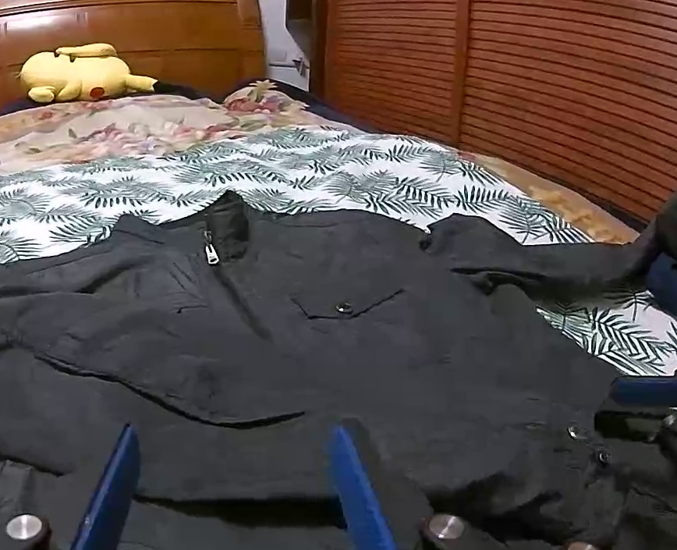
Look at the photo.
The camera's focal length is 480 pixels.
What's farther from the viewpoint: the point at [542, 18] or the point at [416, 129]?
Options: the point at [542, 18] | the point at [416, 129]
the point at [416, 129]
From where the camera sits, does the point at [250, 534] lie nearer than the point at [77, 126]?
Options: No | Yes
Yes
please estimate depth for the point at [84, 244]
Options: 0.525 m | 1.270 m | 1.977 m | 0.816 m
0.525 m
